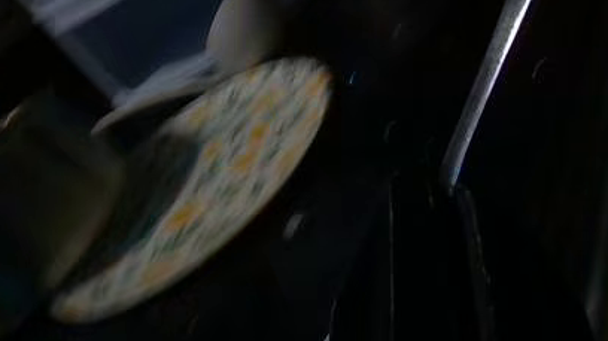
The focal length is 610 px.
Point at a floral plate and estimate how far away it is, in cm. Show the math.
Pixel: (207, 170)
Edges: (59, 319), (317, 62)
Size in the image = sqrt((317 - 59)^2 + (319 - 62)^2) = 364 px
Physical size: about 19.0 cm
Depth = focal length * physical size / size in the image = 610 * 19.0 / 364 = 31.8 cm
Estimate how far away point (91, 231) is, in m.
0.322
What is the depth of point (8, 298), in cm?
29.4
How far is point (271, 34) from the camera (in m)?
0.414
